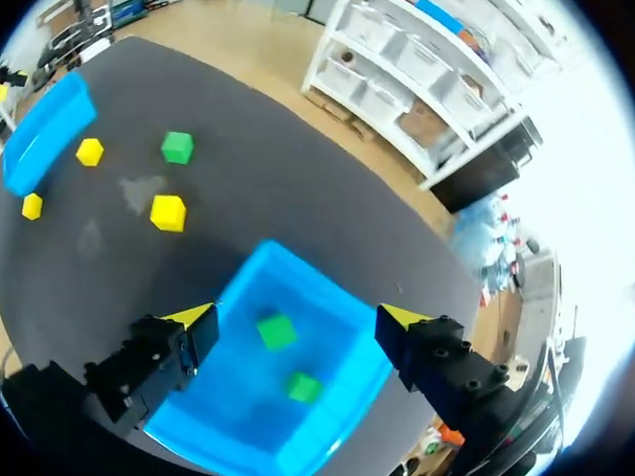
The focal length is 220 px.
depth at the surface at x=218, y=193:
24.5 centimeters
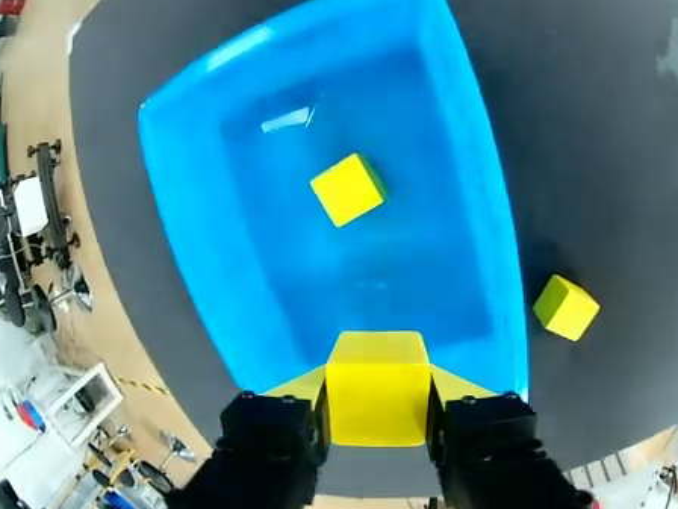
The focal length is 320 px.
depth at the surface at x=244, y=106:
19.4 centimeters
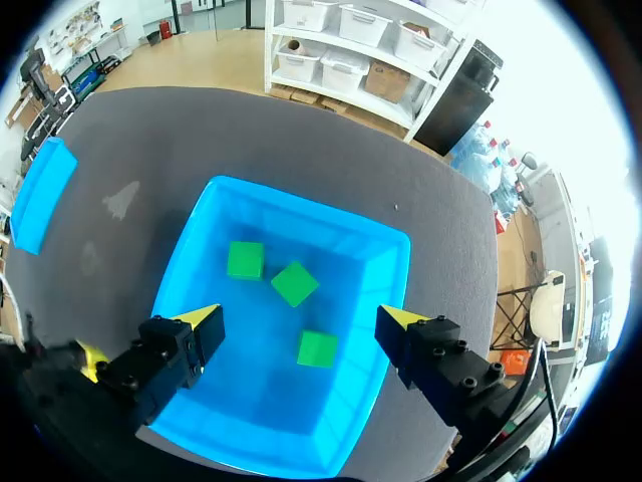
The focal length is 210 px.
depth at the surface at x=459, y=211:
26.4 centimeters
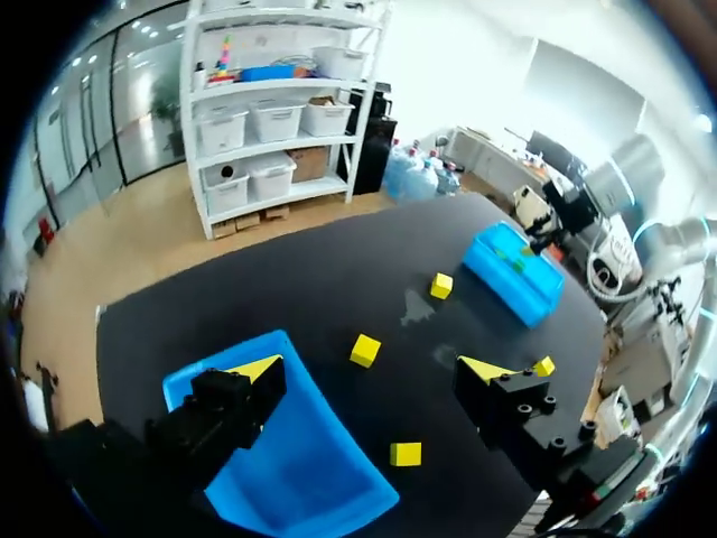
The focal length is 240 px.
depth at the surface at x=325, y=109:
115.6 centimeters
